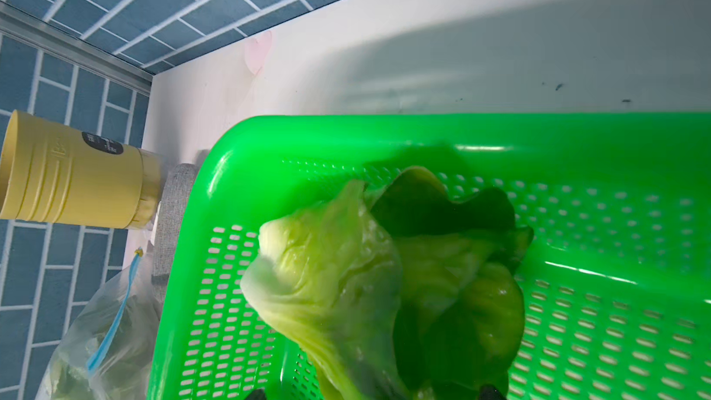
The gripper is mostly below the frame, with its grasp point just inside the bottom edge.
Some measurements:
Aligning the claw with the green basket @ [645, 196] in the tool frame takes 89 mm to the right and 56 mm up.
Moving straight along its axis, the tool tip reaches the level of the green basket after 26 mm.
